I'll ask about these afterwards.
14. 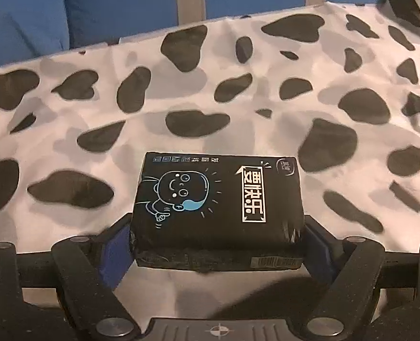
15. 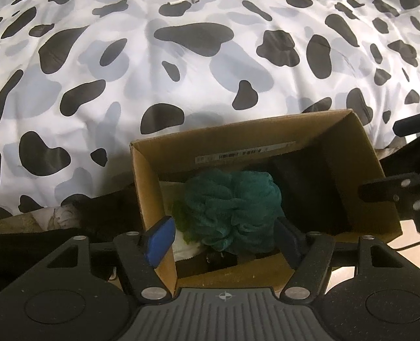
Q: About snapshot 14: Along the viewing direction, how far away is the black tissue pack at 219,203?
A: 13.9 centimetres
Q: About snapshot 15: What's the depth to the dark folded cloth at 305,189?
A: 31.3 centimetres
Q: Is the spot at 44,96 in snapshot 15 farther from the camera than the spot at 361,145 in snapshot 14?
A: No
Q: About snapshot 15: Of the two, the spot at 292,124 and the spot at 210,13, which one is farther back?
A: The spot at 210,13
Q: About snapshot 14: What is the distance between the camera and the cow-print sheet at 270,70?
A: 48.0 centimetres
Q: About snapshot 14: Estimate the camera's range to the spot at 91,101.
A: 44.5 centimetres
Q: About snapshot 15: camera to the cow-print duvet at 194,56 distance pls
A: 27.9 centimetres
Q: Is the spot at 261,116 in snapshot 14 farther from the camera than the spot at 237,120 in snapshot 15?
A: Yes
